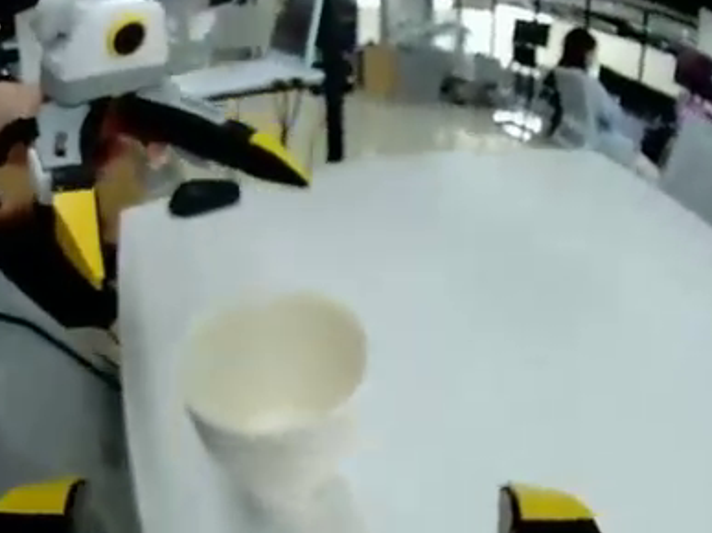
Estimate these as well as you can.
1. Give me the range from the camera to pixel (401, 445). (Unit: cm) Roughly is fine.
approximately 22 cm
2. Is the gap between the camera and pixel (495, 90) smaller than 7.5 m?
yes
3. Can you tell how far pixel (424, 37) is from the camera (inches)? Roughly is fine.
approximately 167 in
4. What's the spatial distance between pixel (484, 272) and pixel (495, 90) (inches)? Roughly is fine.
approximately 192 in
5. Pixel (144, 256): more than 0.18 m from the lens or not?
yes
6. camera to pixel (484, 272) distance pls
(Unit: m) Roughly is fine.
approximately 0.39 m
